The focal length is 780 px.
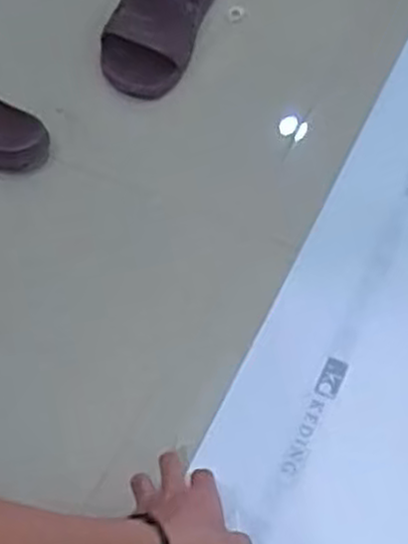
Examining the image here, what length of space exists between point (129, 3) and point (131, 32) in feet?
0.117

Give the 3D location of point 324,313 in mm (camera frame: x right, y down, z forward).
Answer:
(107, 39, 709)

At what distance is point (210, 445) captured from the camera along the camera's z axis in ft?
2.100

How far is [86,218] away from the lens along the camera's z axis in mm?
1025

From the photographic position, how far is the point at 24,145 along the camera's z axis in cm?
81.1

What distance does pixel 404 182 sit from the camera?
794mm

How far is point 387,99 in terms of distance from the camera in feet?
2.806

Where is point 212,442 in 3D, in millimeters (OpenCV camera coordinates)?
(7, 142, 641)

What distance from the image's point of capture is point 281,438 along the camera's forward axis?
640mm

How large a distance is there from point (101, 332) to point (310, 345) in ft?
1.579

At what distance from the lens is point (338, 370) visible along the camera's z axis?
2.238 ft

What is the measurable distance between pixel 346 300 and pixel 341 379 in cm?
7.9

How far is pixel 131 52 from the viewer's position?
0.878 metres

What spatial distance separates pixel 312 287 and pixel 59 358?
0.517 metres

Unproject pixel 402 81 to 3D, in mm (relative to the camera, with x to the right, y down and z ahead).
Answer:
(210, -202, 871)

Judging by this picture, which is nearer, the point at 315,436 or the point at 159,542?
the point at 159,542

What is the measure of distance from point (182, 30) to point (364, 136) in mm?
234

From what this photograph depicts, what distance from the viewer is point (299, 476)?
624 millimetres

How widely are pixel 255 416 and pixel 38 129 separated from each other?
38.6cm
